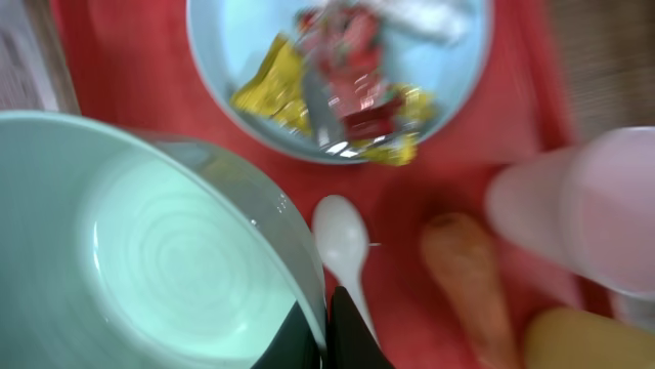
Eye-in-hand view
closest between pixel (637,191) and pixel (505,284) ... pixel (637,191)
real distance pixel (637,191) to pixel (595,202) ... 19 millimetres
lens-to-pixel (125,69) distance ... 215 millimetres
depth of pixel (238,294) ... 112 millimetres
